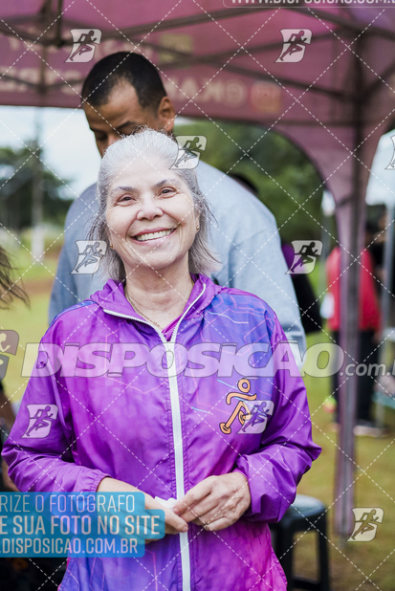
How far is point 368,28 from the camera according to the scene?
2911mm

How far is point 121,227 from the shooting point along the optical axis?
4.54ft

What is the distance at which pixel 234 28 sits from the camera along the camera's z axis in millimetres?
3437

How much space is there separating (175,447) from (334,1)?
4.59ft

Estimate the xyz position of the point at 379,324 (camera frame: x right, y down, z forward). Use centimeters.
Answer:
(160, 26, 609)

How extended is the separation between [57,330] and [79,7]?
94.8 inches

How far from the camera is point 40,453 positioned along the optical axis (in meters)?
1.35

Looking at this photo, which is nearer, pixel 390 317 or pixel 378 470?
pixel 378 470

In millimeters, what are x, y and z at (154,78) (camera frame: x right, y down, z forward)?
(-127, -637, 2004)

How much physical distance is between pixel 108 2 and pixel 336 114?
1248mm

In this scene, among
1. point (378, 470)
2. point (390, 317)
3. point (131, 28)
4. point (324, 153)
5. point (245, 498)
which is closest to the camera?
point (245, 498)

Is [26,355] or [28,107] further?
[28,107]

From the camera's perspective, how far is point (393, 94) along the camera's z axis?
3.12 meters

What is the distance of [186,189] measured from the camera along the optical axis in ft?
4.71

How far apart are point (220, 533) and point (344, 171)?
251 cm

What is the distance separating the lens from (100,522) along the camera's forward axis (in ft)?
4.21

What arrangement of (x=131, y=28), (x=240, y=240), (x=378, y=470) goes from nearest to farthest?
(x=240, y=240)
(x=131, y=28)
(x=378, y=470)

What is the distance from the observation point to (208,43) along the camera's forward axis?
354 centimetres

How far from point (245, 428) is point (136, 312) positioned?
0.32 m

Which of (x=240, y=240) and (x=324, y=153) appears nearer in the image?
(x=240, y=240)

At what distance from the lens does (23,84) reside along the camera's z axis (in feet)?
11.3

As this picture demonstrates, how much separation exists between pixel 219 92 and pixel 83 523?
2833 mm

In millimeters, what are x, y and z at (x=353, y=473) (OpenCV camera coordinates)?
(831, 951, 3695)
